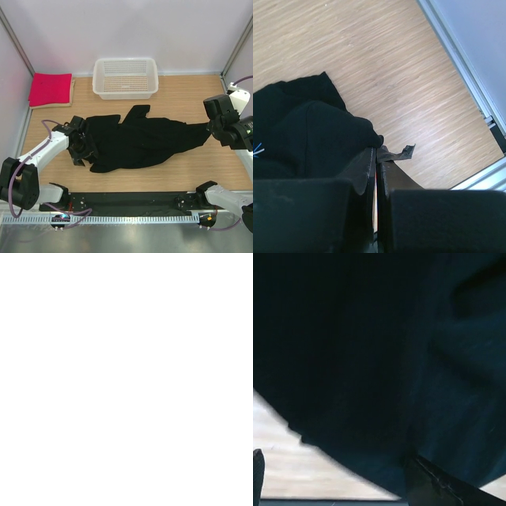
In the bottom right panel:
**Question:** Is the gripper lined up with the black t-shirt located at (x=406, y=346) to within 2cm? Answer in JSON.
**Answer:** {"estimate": false}

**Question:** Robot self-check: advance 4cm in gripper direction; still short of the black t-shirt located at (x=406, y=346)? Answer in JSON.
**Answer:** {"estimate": false}

